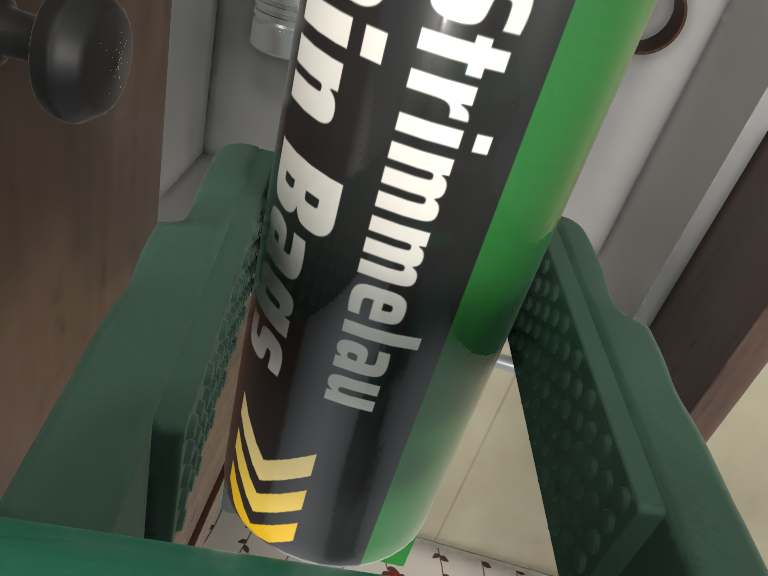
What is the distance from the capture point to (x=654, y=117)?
47.0 centimetres

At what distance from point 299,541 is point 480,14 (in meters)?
0.106

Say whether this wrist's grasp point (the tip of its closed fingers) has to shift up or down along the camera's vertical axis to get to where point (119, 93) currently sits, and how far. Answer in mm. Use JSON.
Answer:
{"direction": "up", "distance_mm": 33}

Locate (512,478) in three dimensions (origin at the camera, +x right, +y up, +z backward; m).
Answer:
(0.218, -0.323, -1.164)

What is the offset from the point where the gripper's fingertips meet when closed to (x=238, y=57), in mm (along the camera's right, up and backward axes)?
(-106, 147, -345)

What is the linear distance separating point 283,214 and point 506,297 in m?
0.038

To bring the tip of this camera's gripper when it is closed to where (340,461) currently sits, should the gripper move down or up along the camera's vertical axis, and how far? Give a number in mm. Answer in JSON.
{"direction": "down", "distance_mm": 49}

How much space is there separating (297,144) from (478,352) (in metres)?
0.045

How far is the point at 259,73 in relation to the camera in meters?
0.494

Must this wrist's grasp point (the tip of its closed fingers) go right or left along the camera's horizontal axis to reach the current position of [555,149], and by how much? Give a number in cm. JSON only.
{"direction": "right", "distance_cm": 2.1}

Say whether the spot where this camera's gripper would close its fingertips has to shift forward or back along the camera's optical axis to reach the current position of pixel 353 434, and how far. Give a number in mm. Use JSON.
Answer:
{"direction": "back", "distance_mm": 25}

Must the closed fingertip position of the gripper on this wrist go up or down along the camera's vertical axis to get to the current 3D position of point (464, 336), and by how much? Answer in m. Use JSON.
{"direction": "down", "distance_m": 0.025}

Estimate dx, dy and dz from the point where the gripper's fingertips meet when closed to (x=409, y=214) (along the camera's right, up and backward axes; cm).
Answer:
(0.1, -0.7, 5.1)

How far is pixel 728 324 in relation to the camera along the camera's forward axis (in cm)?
33.9

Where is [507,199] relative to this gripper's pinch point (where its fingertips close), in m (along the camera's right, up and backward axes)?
(0.015, -0.005, 0.051)

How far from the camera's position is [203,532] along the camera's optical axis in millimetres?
793

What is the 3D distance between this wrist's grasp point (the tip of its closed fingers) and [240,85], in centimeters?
39.4

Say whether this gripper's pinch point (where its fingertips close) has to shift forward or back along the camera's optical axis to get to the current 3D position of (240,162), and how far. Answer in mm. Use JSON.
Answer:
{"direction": "back", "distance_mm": 26}

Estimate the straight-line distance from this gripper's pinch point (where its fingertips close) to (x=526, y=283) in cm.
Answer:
4.2

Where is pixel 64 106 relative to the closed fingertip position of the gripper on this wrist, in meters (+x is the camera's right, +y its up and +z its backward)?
(-0.077, 0.025, -0.015)
